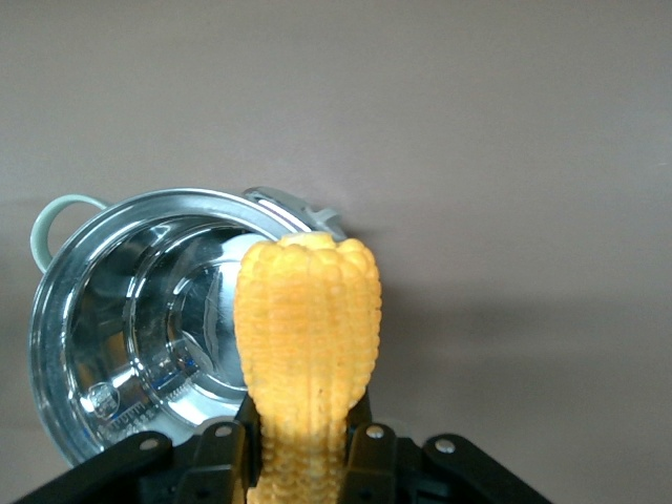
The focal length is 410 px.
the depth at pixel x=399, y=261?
39.0 cm
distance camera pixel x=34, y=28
41.8 cm
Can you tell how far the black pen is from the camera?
Not in view
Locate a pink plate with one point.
Can't see any pink plate
